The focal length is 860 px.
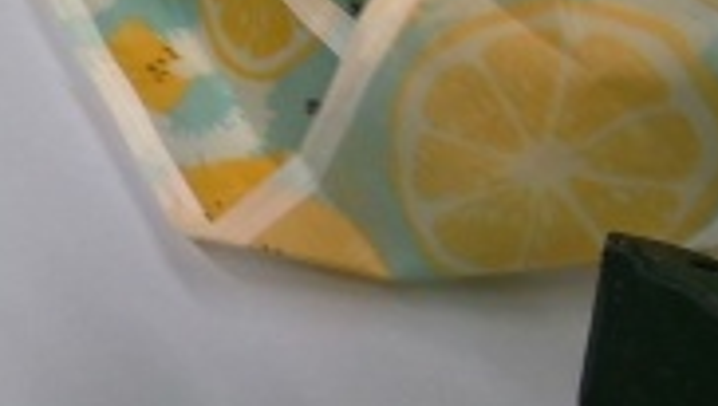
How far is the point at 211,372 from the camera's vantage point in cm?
14.6

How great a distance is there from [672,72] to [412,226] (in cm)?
4.5

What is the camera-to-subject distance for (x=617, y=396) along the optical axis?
3.92 inches

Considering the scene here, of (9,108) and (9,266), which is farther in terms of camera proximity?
(9,108)

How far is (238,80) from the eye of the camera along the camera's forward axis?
0.179 meters

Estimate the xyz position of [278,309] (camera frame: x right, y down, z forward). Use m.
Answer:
(-0.015, 0.019, 0.154)

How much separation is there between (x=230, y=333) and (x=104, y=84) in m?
0.067

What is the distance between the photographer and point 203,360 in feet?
0.483

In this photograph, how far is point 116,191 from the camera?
168 mm

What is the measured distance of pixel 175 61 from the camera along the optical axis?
184 millimetres

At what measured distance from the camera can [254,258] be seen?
160 mm

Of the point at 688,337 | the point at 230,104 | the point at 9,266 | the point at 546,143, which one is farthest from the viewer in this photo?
the point at 230,104

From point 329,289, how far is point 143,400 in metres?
0.039

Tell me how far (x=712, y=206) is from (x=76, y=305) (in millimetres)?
105

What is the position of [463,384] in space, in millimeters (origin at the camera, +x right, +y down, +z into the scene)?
(16, 30, 147)

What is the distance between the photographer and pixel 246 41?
179 mm

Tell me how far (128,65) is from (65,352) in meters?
0.069

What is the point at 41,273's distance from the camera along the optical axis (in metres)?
0.156

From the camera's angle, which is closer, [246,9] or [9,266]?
[9,266]

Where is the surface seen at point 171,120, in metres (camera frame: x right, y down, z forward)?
(-0.039, -0.017, 0.175)

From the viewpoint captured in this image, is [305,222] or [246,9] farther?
[246,9]

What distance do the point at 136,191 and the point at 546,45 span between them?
8.2 centimetres

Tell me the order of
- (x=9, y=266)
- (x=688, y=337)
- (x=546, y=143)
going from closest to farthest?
(x=688, y=337) → (x=546, y=143) → (x=9, y=266)
